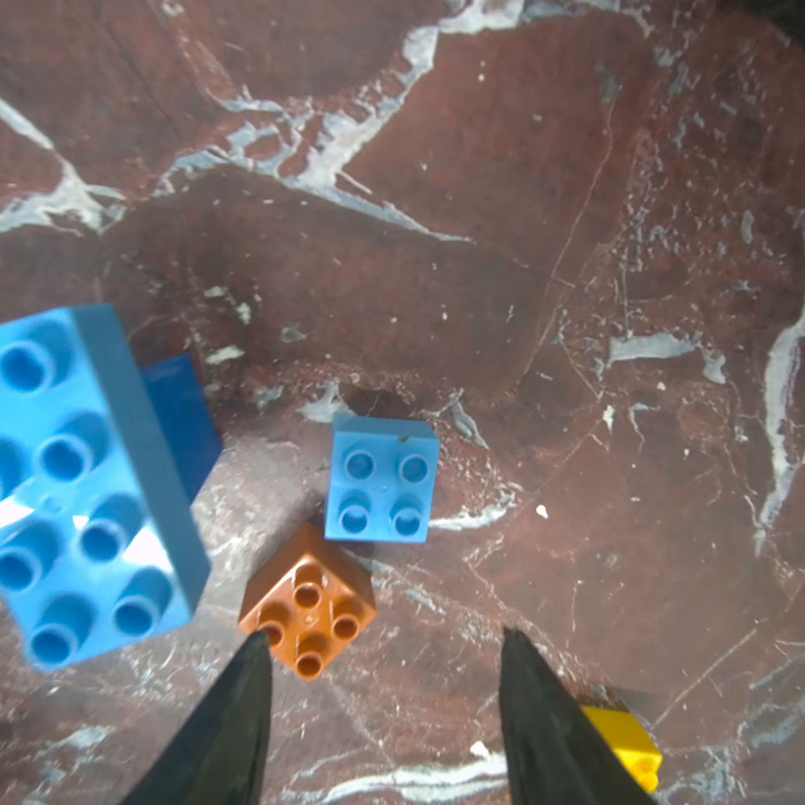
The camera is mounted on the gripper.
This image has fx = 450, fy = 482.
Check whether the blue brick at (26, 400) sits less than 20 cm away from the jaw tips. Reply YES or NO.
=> YES
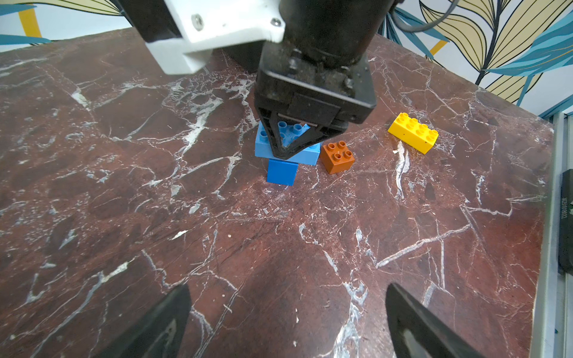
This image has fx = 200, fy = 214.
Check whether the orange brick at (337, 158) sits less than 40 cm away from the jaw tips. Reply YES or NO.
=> YES
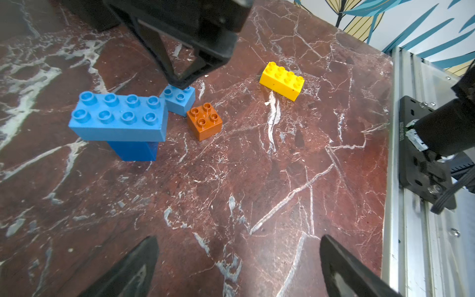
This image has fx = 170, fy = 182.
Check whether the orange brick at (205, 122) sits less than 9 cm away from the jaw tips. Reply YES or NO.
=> NO
